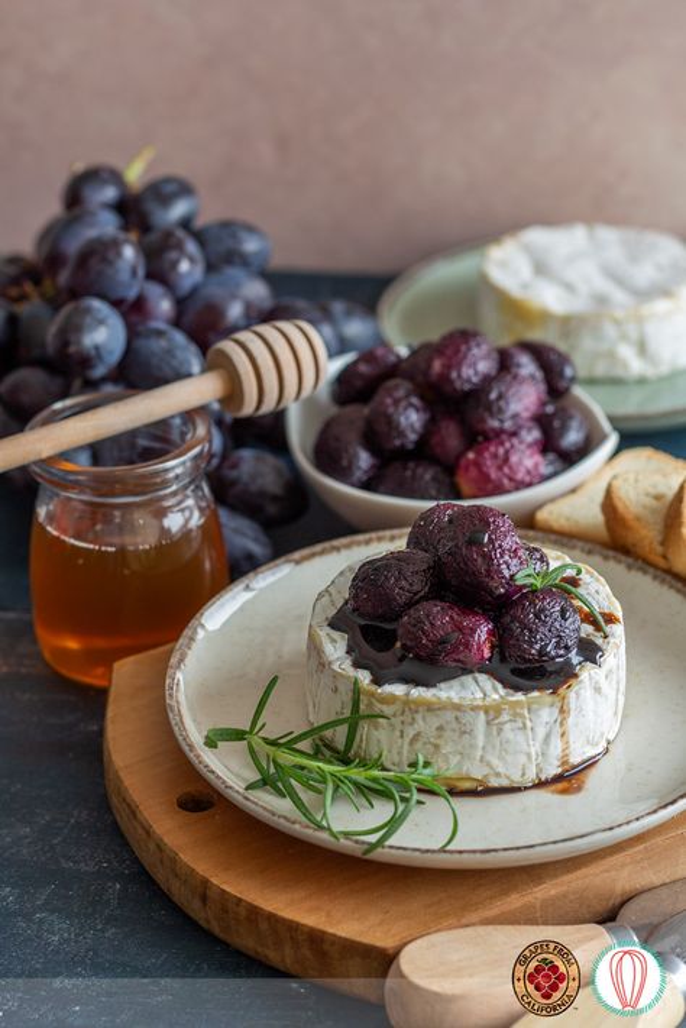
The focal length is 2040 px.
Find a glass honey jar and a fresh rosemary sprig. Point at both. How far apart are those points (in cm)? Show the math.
Glass honey jar: at (122, 542), depth ≈ 72.8 cm
Fresh rosemary sprig: at (332, 772), depth ≈ 63.6 cm
Difference in the image plane ≈ 10.3 cm
Depth difference = 72.8 − 63.6 = 9.2 cm
Distance = √(difference in the image plane² + depth difference²) = √(10.3² + 9.2²) = 13.8 cm
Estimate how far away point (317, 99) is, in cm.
106.4
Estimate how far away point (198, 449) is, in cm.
73.4
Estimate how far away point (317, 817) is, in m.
0.637
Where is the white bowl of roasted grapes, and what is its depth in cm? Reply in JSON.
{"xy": [449, 430], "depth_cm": 78.4}
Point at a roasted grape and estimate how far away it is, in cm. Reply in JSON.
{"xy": [447, 634], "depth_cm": 63.5}
